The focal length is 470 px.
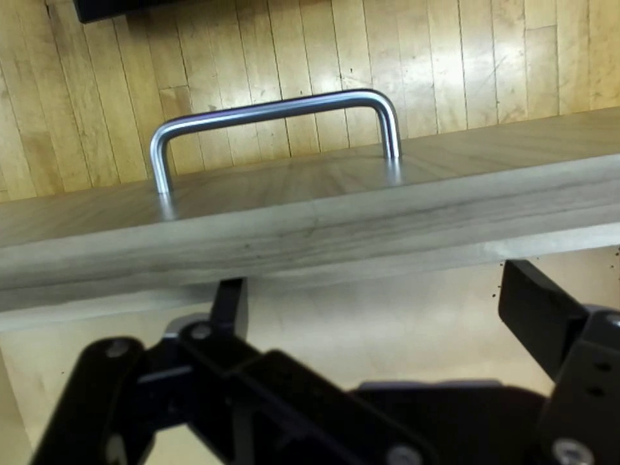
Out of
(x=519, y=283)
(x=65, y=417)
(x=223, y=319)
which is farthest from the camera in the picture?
(x=519, y=283)

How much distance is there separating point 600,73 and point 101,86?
0.953 metres

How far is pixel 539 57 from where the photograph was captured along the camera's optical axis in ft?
2.976

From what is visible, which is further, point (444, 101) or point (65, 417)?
point (444, 101)

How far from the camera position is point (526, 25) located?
89.3cm

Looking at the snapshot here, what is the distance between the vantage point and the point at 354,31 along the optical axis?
2.897 feet

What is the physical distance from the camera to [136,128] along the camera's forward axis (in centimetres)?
90.8

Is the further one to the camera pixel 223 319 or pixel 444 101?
pixel 444 101

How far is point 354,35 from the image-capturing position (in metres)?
0.885

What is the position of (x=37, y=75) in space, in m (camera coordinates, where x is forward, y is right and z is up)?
(0.878, -0.524, 0.301)

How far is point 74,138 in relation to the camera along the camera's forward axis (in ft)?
2.977

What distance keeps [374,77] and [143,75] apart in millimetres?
444

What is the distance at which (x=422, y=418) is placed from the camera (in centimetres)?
8.7

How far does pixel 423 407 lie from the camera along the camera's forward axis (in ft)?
0.295

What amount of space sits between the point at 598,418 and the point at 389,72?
0.896 meters

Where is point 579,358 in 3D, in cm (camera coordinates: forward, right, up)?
(9.5, 5.3, -2.5)

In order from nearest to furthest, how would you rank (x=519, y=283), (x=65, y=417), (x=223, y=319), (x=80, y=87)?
(x=65, y=417), (x=223, y=319), (x=519, y=283), (x=80, y=87)

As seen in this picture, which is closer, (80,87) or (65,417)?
(65,417)

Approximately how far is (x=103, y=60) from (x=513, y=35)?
2.543ft

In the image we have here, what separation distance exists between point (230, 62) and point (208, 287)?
824 millimetres

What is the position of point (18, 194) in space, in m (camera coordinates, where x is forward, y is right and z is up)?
(0.928, -0.592, 0.078)

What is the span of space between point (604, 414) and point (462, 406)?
0.073ft

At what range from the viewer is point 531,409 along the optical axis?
0.090 meters
